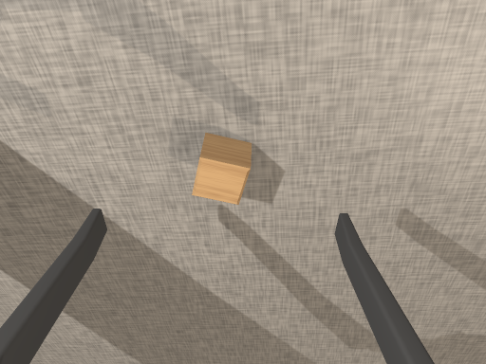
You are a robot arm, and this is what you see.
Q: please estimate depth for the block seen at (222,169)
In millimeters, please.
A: 186 mm
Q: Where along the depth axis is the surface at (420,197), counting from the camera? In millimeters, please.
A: 228 mm
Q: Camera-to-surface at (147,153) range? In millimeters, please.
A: 215 mm
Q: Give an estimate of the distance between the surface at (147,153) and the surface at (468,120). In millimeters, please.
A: 180 mm
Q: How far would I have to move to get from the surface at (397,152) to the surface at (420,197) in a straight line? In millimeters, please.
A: 42 mm
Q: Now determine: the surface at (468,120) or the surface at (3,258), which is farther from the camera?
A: the surface at (3,258)
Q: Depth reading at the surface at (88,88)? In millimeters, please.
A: 189 mm
